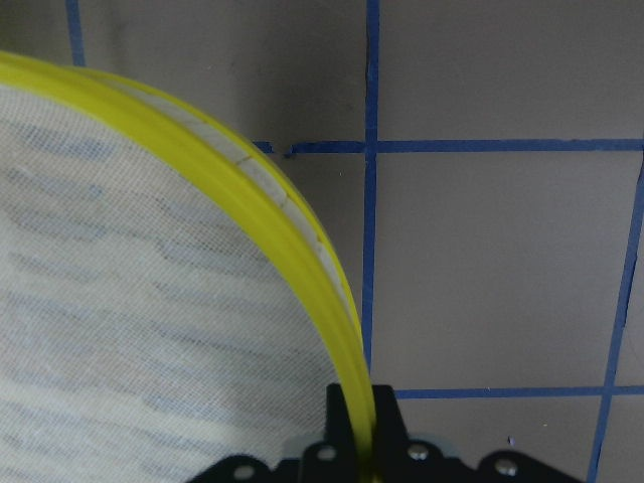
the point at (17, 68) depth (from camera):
4 in
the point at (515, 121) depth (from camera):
15 in
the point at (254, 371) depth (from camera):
6 in
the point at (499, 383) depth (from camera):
18 in
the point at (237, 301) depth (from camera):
6 in
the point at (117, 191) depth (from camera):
6 in
